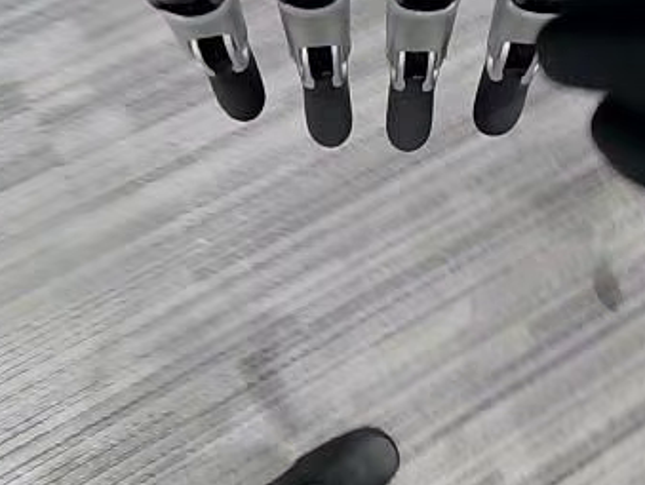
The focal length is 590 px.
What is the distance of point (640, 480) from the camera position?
59.1 centimetres

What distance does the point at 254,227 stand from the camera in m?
0.622

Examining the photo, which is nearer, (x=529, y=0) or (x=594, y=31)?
(x=594, y=31)

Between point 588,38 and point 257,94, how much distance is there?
4.65 inches

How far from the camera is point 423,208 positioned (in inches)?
24.64

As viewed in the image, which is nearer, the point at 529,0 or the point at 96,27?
the point at 529,0

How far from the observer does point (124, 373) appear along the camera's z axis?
1.967 ft

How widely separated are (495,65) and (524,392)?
1.673 ft

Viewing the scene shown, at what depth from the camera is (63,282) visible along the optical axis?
0.612 meters

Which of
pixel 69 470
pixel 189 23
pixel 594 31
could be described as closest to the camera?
pixel 594 31

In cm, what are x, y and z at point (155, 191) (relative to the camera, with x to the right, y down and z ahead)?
(-17.0, -5.3, 62.8)

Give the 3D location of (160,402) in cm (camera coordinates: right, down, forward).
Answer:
(-15.5, 15.5, 59.6)

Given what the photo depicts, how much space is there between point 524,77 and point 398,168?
0.474 meters

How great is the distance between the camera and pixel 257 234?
621mm

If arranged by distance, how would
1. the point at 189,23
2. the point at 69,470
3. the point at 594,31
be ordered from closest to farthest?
the point at 594,31
the point at 189,23
the point at 69,470

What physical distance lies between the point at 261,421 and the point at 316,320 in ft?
0.363

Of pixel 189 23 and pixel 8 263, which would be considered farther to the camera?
pixel 8 263

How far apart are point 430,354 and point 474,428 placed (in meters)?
0.086

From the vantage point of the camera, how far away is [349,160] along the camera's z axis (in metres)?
0.633

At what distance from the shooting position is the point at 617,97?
0.077 m

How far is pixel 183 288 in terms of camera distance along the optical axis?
0.613m

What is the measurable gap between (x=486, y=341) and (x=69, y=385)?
0.411m

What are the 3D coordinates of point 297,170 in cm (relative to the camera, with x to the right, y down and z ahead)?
(-2.6, -7.7, 63.1)
